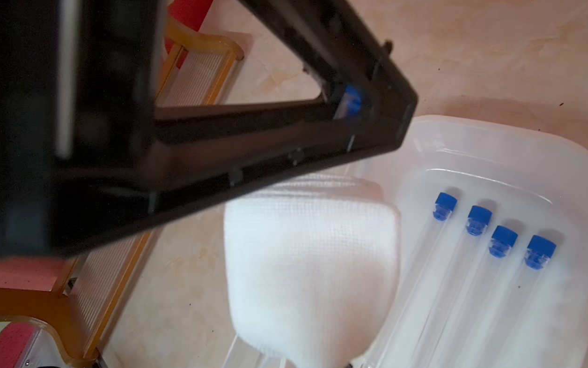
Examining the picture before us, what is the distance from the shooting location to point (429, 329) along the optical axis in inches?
9.40

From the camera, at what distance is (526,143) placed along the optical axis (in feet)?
0.68

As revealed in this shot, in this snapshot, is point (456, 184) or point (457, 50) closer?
point (456, 184)

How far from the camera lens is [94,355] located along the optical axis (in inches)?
18.87

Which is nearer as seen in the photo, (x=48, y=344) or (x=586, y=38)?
(x=586, y=38)

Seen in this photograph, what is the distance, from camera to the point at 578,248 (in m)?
0.20

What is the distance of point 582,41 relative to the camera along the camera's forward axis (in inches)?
9.66

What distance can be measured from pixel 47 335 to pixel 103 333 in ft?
0.57

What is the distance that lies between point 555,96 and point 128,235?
1.040ft

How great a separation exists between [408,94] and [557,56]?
0.28 metres

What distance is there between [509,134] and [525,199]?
5.5cm

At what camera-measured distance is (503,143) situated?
22.0cm

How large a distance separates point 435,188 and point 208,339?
0.30 metres

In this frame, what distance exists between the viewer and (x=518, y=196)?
0.23 m

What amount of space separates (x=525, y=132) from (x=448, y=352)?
0.524ft

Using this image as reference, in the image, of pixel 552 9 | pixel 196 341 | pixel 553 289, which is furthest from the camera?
pixel 196 341

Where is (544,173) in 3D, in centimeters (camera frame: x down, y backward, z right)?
(-0.7, -22.0, 18.8)

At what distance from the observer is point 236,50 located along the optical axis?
510 mm

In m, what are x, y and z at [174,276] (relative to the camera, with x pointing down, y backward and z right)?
(0.121, -0.446, -0.162)

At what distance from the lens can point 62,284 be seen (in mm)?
588

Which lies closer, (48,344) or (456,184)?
(456,184)

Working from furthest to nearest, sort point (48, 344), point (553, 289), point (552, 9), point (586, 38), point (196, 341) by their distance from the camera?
point (48, 344) > point (196, 341) > point (552, 9) > point (586, 38) > point (553, 289)

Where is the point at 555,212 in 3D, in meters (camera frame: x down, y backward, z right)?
(0.019, -0.213, 0.192)
